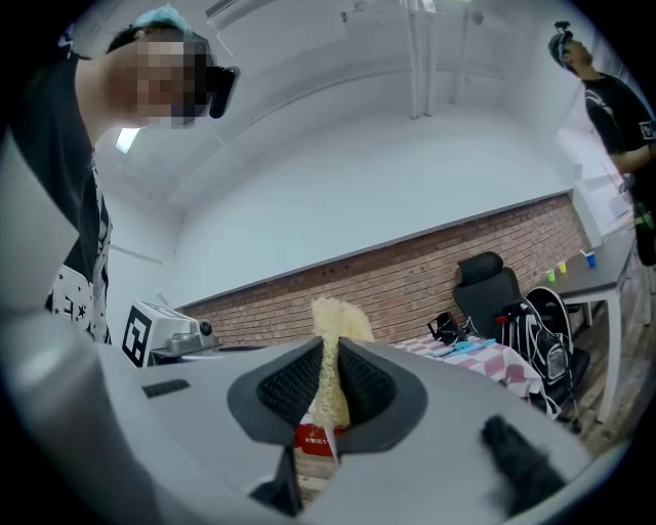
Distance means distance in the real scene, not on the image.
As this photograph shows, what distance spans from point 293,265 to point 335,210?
0.554 metres

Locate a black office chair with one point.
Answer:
(490, 288)

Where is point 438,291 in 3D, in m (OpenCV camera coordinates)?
(0.761, 0.204, 0.957)

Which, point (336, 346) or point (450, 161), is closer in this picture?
point (336, 346)

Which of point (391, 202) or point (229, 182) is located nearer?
point (391, 202)

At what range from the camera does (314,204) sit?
129.4 cm

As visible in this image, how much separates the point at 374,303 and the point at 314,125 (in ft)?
7.177

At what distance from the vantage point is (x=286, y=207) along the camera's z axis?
138.1 cm

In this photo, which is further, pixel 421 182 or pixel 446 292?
pixel 421 182

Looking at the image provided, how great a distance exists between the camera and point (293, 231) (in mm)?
1279

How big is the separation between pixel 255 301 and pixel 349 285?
3.014 ft

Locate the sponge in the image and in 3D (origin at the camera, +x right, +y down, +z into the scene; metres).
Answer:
[331,353], at (0.000, 0.067, 0.104)

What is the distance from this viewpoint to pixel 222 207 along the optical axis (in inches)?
69.24

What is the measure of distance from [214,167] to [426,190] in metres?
2.669

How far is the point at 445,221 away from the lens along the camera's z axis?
0.936 m

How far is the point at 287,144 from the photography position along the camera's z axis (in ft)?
5.639

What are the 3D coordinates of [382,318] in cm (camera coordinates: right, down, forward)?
(36.7, 39.4, 102.7)

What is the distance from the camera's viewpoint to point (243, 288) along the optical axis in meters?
1.338

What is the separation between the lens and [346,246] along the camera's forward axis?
1.103 m
